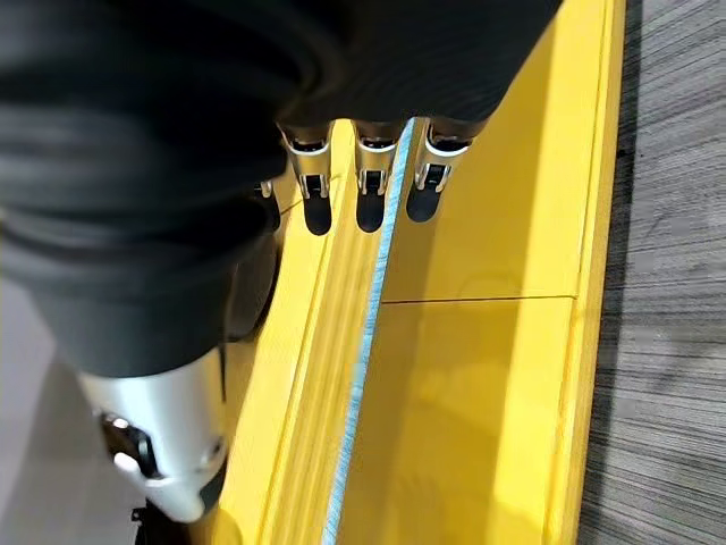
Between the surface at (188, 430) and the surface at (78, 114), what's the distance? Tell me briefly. Straight line: 0.065 m.
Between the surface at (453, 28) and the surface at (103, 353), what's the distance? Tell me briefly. Straight line: 0.078 m.
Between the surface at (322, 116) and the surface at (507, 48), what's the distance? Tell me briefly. Straight line: 0.033 m.
